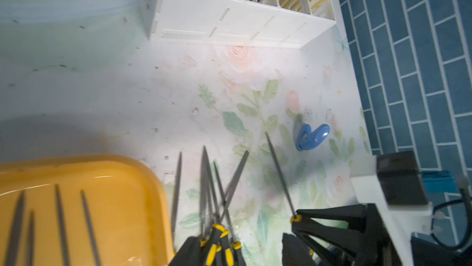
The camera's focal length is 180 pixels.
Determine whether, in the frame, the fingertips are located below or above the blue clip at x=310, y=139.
In the frame, the fingertips are below the blue clip at x=310, y=139.
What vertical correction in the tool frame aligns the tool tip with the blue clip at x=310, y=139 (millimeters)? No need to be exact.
It's 84 millimetres down.
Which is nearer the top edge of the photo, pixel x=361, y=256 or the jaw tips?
The jaw tips are closer to the top edge than pixel x=361, y=256.
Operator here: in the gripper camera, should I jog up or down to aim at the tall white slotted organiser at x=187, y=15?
Up, in the camera frame.
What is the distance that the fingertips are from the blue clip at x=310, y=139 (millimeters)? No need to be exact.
303 millimetres from the fingertips.
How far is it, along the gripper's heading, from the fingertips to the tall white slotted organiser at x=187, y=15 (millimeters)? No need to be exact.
193 millimetres forward.
